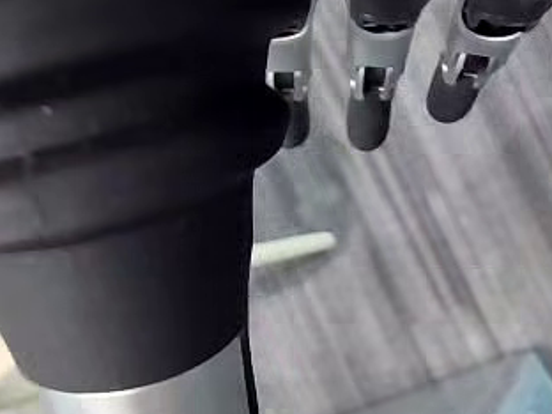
Tell me how far into the scene point (496, 98) sits, measured from the camera. I need it in millimeters.
589
Tell me how far into the scene point (338, 234) sits, measured from the camera. I need it in millimeters.
709
Tell me how far into the scene point (55, 365) sits, measured from the camera. I need it in millimeters.
64
